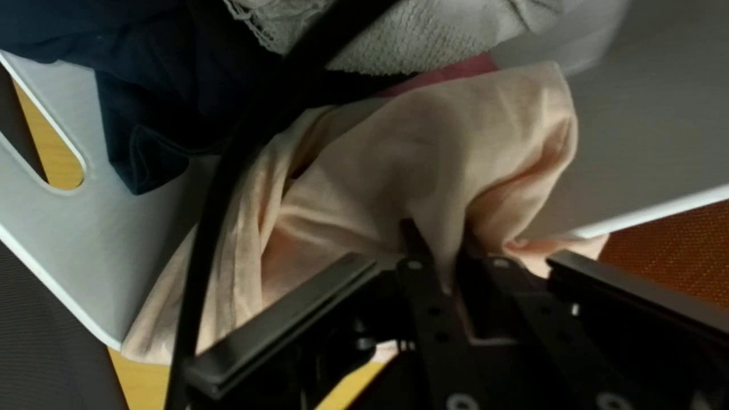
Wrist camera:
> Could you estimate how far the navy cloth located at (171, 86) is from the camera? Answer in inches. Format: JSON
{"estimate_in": 11.2}
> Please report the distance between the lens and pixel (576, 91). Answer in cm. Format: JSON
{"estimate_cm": 27.0}
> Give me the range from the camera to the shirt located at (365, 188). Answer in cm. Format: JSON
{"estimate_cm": 17.5}
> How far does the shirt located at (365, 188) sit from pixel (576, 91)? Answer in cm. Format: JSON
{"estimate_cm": 17.8}
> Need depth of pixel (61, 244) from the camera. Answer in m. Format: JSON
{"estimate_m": 0.235}
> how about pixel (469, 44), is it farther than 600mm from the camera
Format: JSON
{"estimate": false}
